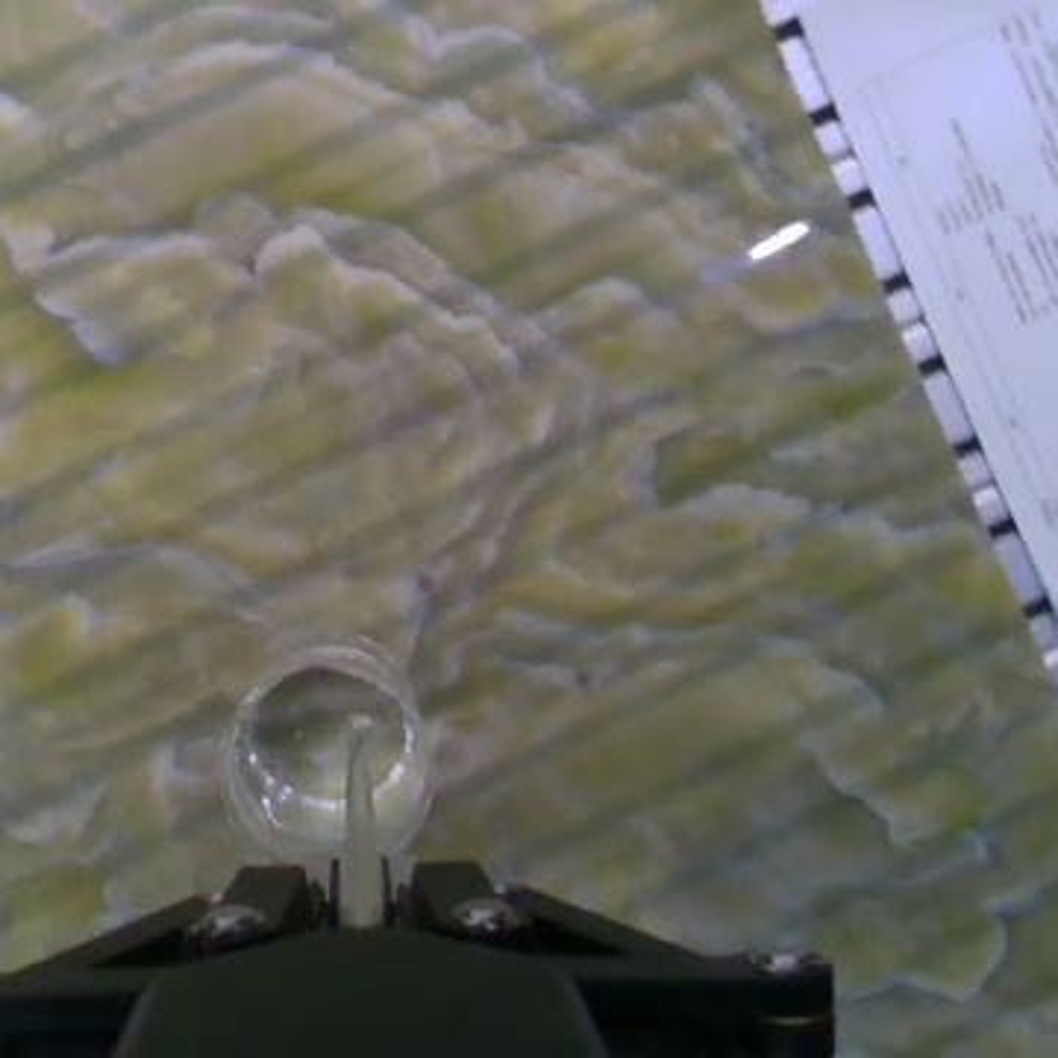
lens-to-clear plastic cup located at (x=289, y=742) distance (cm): 56.4
